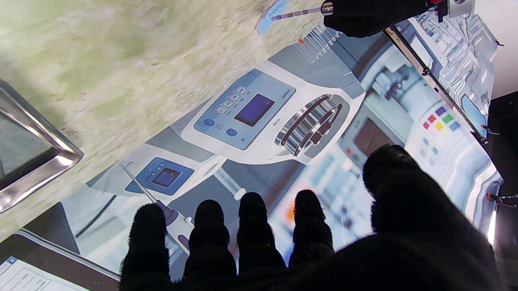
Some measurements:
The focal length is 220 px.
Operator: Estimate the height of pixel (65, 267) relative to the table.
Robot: Its height is 10.0 cm.
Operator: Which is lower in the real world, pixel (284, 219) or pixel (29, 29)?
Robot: It's pixel (29, 29).
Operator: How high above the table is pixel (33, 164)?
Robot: It's 0.0 cm up.
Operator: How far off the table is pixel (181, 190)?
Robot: Its height is 13.8 cm.
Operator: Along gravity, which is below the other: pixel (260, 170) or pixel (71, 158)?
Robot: It's pixel (71, 158).
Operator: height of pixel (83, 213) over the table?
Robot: Its height is 3.5 cm.
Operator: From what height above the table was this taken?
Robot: The camera is at 14.2 cm.
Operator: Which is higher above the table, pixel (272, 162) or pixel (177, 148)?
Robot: It's pixel (272, 162).
